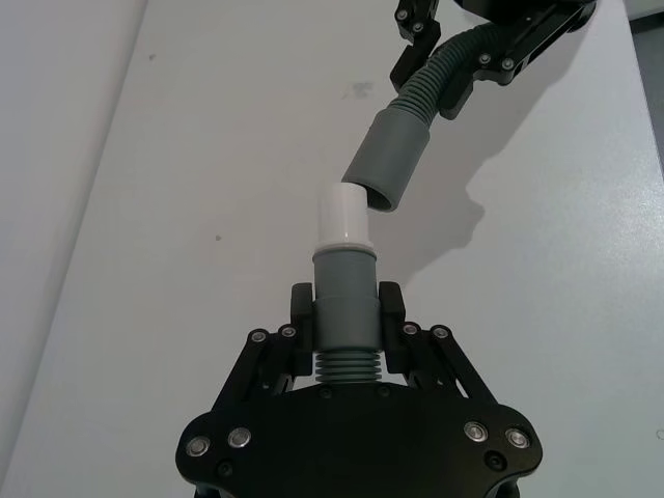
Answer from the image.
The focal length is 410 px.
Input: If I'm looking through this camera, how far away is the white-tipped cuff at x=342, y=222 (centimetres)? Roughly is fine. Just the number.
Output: 15
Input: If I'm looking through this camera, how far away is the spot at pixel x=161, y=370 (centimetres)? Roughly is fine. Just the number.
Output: 28
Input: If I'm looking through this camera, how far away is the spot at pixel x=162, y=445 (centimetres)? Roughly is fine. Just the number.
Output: 26
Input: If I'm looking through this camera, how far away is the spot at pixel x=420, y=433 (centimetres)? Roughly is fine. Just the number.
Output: 10
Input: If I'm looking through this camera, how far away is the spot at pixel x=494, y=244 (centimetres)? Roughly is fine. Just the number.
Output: 25
